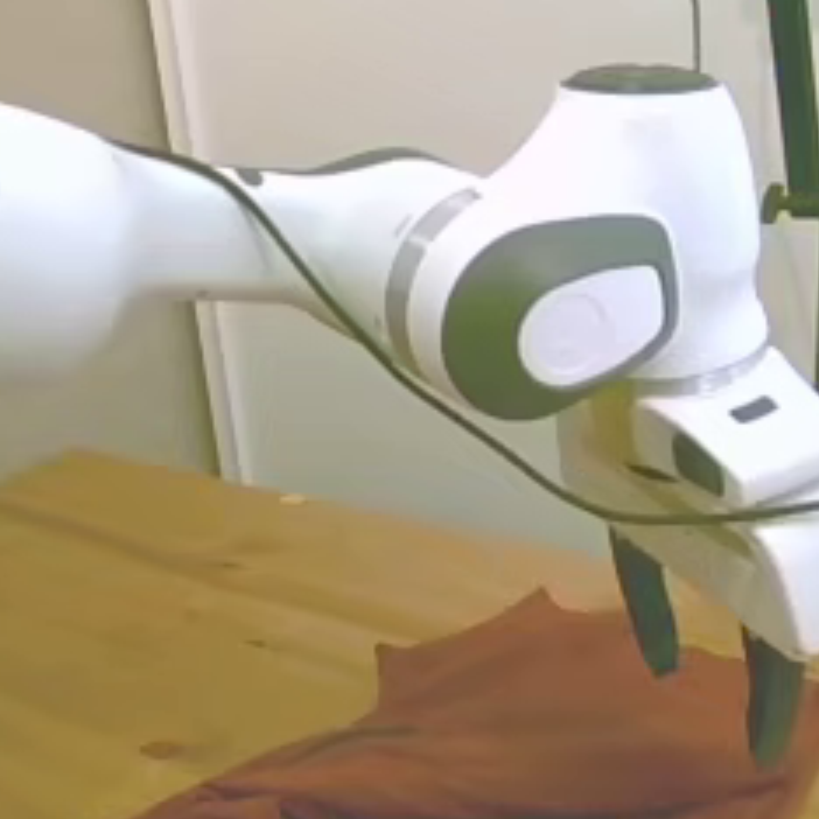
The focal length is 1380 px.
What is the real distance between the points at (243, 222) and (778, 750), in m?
0.37
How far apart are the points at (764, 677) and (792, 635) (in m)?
0.06
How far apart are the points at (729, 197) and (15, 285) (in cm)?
31.3
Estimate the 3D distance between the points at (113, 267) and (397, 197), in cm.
19.1
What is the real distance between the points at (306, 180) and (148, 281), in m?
0.10
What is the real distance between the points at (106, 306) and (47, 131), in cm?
6.2
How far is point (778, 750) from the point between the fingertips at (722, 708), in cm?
4.8
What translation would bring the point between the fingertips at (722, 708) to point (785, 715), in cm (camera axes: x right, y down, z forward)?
1.2, -1.4, -5.7
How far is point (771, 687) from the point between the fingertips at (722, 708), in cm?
7.9
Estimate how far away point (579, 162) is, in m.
0.57
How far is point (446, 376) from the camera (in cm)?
56.9
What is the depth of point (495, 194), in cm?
57.5
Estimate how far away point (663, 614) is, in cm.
74.9
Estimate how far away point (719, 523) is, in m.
0.63
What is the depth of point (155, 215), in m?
0.57
